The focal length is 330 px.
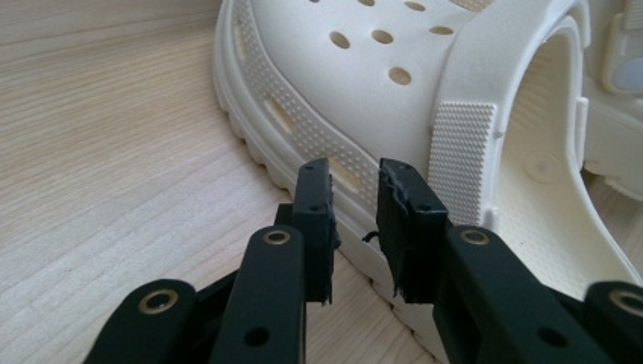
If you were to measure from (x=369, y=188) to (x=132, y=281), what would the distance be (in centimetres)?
9.9

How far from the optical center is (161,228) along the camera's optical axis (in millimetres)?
138

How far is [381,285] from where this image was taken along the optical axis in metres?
0.152

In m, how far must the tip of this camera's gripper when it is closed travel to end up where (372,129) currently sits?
0.022

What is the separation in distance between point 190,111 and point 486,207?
0.136 meters

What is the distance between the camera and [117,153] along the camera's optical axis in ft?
0.470

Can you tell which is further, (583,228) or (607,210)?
(607,210)

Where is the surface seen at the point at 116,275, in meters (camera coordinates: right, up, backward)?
(-0.080, -0.036, -0.127)

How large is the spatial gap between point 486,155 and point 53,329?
155 mm

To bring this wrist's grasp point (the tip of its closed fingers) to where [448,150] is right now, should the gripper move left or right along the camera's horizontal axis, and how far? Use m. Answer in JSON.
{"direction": "right", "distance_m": 0.028}

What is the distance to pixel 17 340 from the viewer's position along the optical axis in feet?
0.368

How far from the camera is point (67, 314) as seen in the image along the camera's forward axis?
4.67 inches

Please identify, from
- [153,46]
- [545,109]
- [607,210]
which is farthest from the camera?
[607,210]

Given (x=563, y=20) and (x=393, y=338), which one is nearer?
(x=563, y=20)

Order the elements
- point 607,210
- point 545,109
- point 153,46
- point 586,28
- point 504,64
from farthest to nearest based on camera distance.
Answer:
point 607,210, point 153,46, point 545,109, point 586,28, point 504,64

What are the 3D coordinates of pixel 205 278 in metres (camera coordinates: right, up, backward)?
(-0.048, -0.040, -0.137)

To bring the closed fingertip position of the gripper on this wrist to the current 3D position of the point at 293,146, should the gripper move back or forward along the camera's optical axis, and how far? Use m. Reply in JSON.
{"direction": "forward", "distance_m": 0.026}

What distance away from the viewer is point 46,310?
0.384 ft

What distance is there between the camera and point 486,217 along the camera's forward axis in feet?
0.323

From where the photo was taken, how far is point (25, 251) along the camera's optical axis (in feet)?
0.397

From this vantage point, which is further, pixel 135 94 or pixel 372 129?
pixel 135 94

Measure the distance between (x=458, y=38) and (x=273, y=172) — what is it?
0.298ft

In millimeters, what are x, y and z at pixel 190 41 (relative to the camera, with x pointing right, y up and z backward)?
(-70, 75, -175)

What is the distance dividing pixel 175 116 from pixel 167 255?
0.066m

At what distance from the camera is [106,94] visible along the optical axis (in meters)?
0.151

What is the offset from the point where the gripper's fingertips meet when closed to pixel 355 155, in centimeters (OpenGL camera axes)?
(0.3, 1.2, -1.0)

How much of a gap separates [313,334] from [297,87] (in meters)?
0.104
